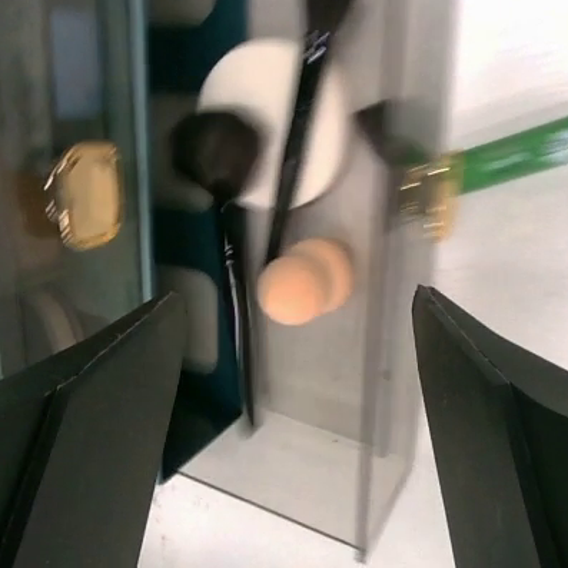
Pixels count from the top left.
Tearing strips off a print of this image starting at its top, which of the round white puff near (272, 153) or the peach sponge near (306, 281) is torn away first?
the round white puff
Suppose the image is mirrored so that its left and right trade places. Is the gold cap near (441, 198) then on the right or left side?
left
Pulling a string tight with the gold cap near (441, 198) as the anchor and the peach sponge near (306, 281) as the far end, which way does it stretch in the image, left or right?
left
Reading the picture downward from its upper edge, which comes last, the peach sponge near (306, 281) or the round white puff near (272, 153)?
the peach sponge
